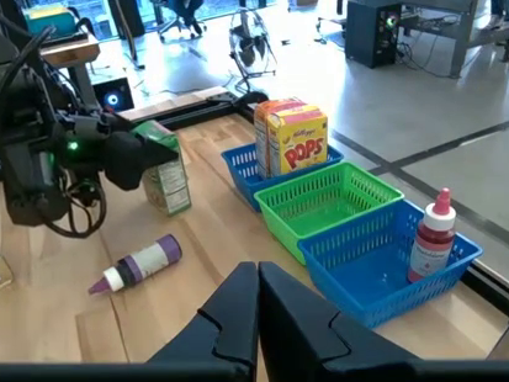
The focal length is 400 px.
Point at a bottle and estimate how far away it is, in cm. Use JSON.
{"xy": [431, 248], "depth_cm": 39.7}
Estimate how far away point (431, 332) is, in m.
0.393
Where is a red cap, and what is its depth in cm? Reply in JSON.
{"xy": [443, 200], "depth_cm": 37.6}
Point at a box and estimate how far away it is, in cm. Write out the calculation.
Position in the image: (295, 125)
Opposite edges: (296, 108), (299, 168)
Size in the image = √((299 − 296)² + (168 − 108)²) = 60 px
Physical size ≈ 8.1 cm
Depth = focal length × physical size ÷ size in the image = 400 × 8.1 ÷ 60 = 54.0 cm
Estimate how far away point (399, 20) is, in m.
3.200
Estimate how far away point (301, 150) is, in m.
0.545
